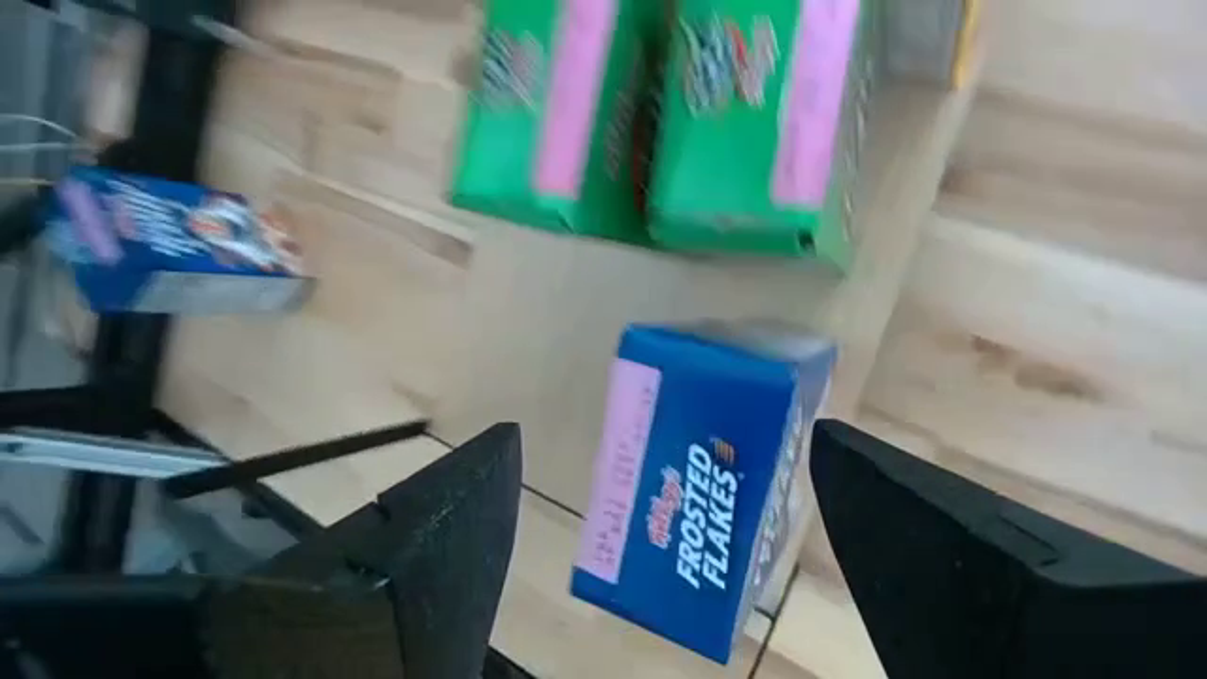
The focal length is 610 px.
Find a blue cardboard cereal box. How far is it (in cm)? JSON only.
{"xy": [170, 248], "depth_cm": 34.5}
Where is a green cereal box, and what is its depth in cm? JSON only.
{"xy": [551, 176], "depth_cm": 15.2}
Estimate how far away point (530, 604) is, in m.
0.360
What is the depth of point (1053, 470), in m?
0.251
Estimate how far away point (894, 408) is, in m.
0.276
